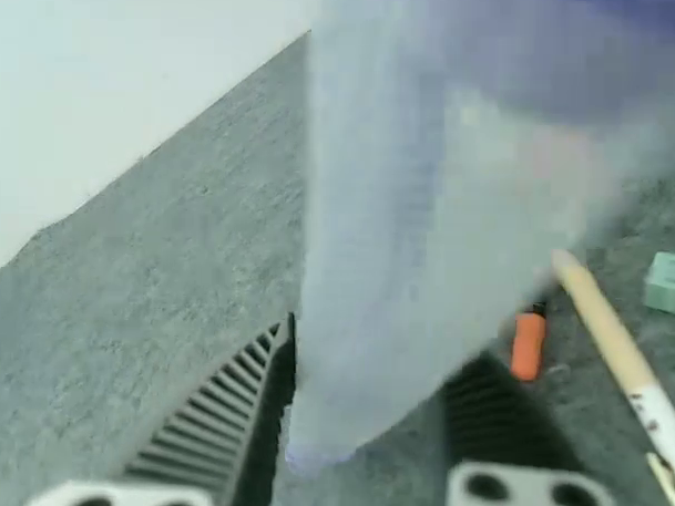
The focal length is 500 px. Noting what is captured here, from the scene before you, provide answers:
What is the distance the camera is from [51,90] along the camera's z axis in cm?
39.0

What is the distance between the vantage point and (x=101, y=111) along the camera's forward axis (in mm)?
415

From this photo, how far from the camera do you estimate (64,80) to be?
0.391m

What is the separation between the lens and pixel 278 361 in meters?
0.109

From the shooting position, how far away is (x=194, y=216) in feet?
1.182

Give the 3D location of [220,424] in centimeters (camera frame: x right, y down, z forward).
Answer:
(-2.1, 3.0, 8.9)

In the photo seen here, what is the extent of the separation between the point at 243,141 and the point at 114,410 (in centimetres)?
21.4

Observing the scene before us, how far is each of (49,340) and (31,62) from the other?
0.208 meters

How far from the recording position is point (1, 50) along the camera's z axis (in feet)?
1.184

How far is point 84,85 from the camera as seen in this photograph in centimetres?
39.9

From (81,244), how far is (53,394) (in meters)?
0.137

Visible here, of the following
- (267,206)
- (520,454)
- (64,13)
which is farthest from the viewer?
(64,13)

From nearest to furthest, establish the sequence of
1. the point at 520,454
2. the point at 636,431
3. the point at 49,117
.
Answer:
1. the point at 520,454
2. the point at 636,431
3. the point at 49,117

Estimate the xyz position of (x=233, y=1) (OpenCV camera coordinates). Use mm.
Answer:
(-87, -211, 419)

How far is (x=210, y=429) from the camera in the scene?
0.289 feet

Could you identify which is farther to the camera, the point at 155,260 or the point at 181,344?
the point at 155,260

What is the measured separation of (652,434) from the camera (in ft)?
0.541

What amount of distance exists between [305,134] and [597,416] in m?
0.259

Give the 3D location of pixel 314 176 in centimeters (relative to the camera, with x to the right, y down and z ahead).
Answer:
(-1.5, -5.0, 32.9)

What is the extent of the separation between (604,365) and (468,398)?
122mm

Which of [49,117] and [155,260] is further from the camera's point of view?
[49,117]

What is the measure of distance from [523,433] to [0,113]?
43.6cm

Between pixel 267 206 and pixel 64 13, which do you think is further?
pixel 64 13
